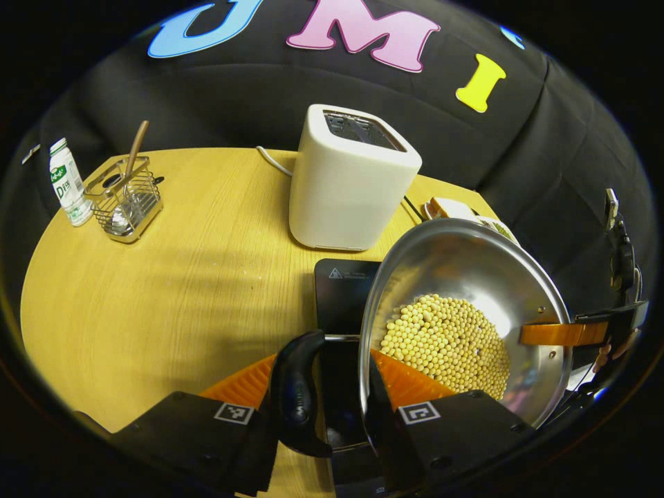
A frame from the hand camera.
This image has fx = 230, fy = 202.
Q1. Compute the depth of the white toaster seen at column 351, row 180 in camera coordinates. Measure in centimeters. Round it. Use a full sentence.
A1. The estimated depth of the white toaster seen at column 351, row 180 from the camera is 22 centimeters.

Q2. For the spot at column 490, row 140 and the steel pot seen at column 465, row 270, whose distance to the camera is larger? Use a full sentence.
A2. In terms of distance to the camera, between the spot at column 490, row 140 and the steel pot seen at column 465, row 270 the larger belongs to the spot at column 490, row 140.

